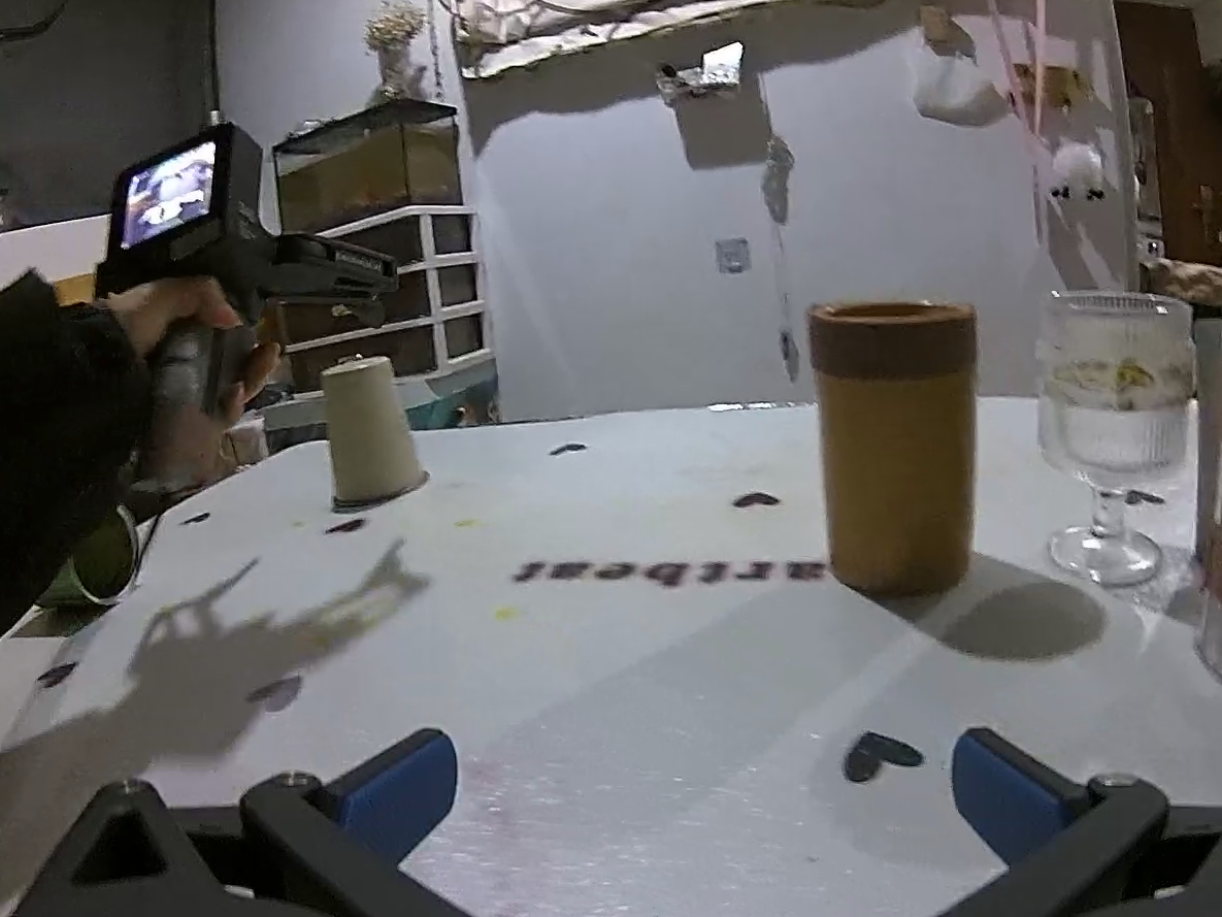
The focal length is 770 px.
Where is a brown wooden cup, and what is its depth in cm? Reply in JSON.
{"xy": [891, 366], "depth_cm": 28.9}
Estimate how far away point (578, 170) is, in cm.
122.0
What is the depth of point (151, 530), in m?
0.579
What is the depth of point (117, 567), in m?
0.436
